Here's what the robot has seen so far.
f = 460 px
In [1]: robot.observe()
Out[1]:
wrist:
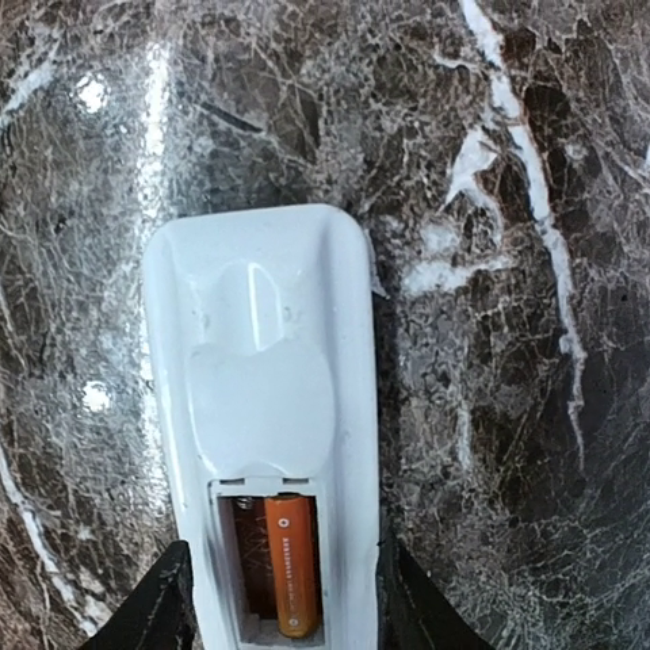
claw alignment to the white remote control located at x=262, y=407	0 cm to the left; 3 cm up
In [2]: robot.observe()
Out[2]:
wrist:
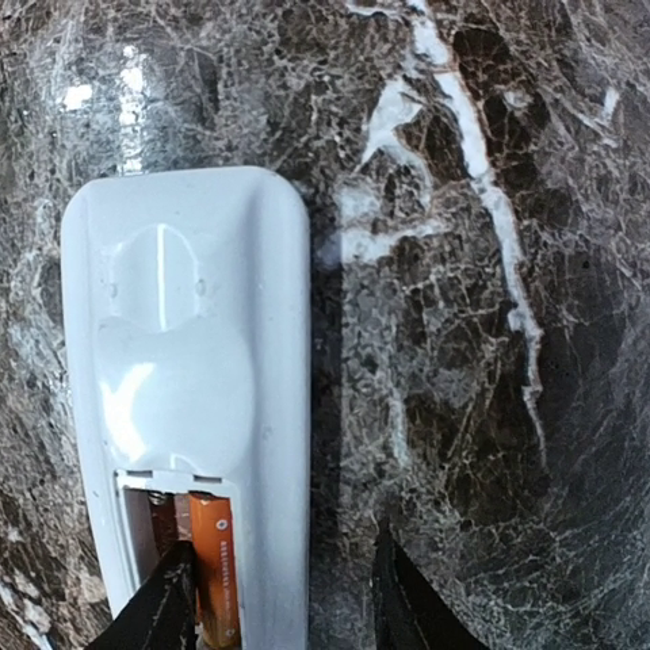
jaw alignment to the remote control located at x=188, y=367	2 cm to the left; 5 cm up
